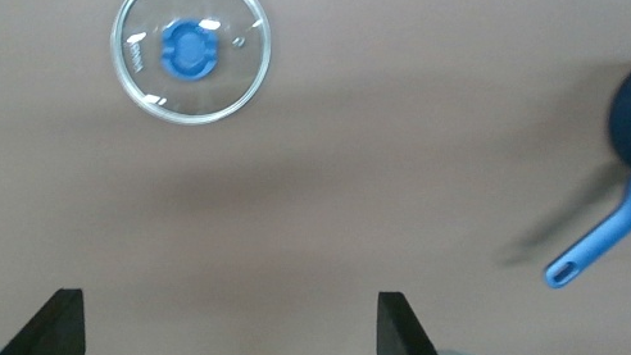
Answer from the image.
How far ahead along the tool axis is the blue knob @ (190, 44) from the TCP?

34.3 cm

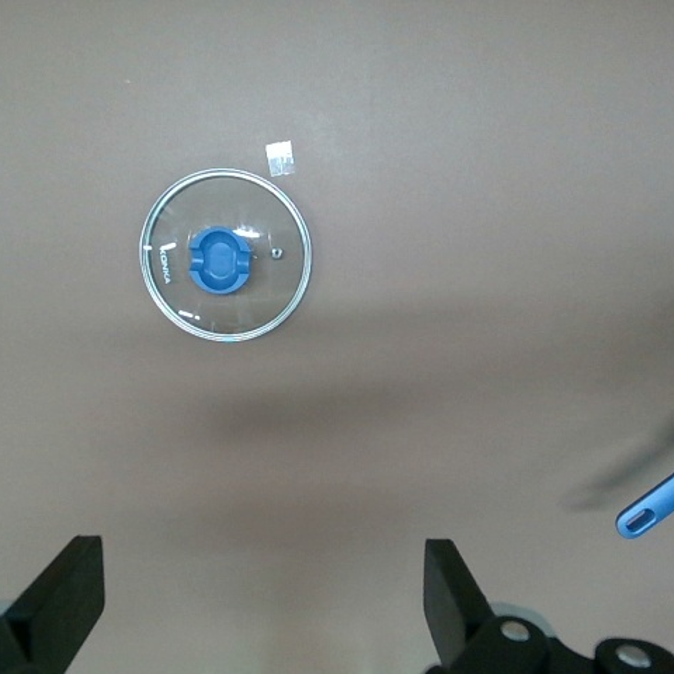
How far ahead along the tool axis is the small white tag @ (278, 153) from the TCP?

37.8 cm

